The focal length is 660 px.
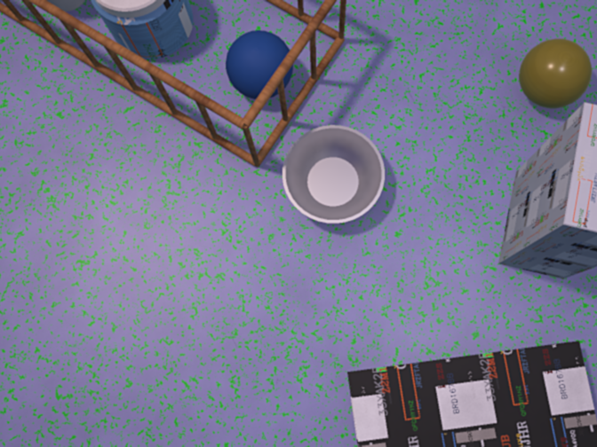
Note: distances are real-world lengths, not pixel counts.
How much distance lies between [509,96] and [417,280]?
21.5 centimetres

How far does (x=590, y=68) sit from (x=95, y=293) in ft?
1.701

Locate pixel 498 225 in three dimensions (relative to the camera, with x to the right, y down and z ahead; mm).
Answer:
(196, 2, 639)

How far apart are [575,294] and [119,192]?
17.95 inches

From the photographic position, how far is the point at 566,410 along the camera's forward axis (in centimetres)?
57.6

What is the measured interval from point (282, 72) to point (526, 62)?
244 mm

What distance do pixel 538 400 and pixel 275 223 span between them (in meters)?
0.291

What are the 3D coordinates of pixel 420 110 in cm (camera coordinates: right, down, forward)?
(12.5, -11.6, 66.8)

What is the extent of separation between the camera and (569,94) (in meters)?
0.614

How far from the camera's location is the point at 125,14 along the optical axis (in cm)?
60.5

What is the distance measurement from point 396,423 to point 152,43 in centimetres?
43.2

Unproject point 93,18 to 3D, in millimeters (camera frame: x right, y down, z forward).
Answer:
(-218, -219, 703)

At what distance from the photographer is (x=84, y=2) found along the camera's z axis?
708 millimetres

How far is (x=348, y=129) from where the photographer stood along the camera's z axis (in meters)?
0.632

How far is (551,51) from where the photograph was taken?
609 millimetres

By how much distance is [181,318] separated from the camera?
2.067ft

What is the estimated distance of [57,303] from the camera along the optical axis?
0.638 m

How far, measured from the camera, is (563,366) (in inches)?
23.00
